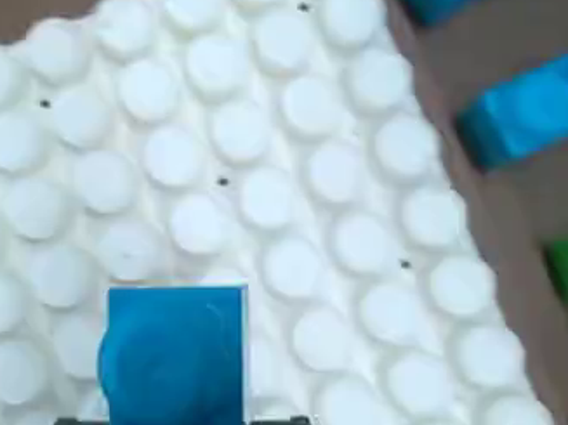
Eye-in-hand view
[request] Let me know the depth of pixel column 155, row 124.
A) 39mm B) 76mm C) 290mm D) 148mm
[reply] C
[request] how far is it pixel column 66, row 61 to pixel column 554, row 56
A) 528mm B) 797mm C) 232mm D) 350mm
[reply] C
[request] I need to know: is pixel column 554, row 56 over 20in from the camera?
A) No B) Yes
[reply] A
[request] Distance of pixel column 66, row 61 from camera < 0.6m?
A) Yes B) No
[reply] A
